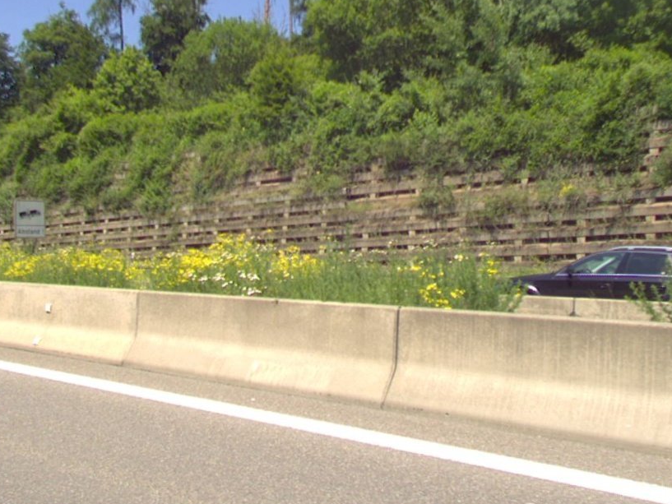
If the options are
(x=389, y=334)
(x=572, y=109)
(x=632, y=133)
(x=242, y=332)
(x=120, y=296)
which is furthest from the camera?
(x=572, y=109)

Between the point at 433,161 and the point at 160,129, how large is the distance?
18.8 meters

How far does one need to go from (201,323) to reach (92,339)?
179cm

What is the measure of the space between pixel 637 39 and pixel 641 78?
20.4ft

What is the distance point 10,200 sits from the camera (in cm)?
5523

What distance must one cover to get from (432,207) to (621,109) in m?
8.17

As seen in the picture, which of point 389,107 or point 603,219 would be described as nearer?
point 603,219

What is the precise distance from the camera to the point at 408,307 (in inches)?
323

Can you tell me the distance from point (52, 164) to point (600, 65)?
35.8 m

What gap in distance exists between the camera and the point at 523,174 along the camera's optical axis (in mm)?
31722

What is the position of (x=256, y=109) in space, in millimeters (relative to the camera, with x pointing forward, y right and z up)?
(40889, -4056, 6976)

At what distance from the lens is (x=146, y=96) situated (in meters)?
60.8

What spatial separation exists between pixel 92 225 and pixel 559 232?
29557 mm

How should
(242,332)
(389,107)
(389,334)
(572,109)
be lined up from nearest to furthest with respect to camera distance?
1. (389,334)
2. (242,332)
3. (572,109)
4. (389,107)

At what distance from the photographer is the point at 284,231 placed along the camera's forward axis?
38810 mm

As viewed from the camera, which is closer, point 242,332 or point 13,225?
point 242,332

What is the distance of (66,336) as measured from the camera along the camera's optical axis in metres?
9.78

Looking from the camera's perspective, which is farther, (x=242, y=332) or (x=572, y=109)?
(x=572, y=109)

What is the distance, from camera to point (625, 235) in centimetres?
2882

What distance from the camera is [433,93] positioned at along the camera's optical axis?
1396 inches

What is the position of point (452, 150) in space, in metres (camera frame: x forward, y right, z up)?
(33.78, 4.76, 4.03)

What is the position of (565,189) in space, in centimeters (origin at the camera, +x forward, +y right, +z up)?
(2994, 822, 219)

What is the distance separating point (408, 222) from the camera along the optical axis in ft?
113
